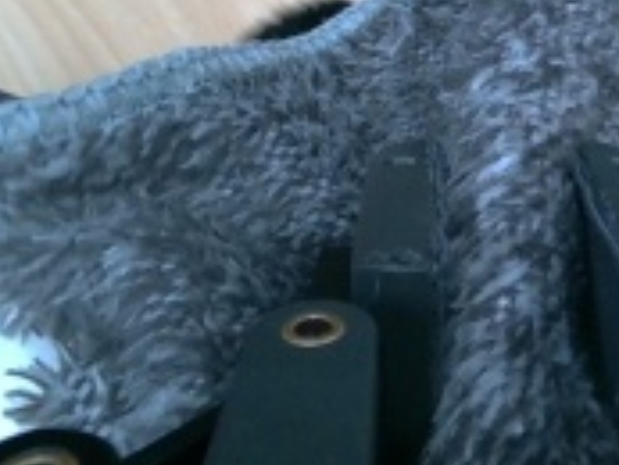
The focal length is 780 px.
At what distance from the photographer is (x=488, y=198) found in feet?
0.29

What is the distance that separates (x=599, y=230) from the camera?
8.0 cm

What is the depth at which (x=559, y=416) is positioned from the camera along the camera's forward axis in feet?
0.26

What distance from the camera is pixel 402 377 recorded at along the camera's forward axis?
78 mm

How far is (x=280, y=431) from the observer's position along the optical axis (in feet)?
0.20

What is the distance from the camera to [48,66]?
0.898 ft

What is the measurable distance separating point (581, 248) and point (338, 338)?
1.34 inches

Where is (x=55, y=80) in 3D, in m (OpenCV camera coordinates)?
(-0.083, -0.051, 0.271)

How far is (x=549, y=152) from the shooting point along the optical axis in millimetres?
93

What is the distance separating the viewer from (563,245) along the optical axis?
87 mm

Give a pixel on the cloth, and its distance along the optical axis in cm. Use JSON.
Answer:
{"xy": [542, 123], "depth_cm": 9.6}

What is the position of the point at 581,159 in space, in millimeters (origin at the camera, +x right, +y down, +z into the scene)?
(34, -9, 93)
